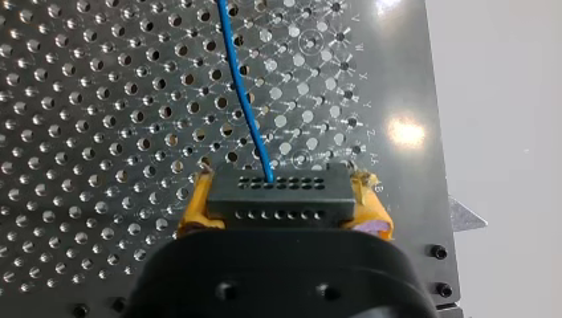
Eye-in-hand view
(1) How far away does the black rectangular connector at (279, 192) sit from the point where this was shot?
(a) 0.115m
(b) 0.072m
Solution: (a)
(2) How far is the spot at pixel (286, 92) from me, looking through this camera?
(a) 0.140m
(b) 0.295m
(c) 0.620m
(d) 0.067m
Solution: (b)
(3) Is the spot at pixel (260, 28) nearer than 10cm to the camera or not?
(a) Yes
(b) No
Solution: (b)
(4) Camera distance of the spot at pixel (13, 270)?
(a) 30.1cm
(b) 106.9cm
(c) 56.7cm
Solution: (a)
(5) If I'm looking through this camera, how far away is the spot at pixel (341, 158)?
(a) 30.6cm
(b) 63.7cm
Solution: (a)
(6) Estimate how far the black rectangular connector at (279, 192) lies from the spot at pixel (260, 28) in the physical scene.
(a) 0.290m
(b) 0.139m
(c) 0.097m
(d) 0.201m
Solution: (d)
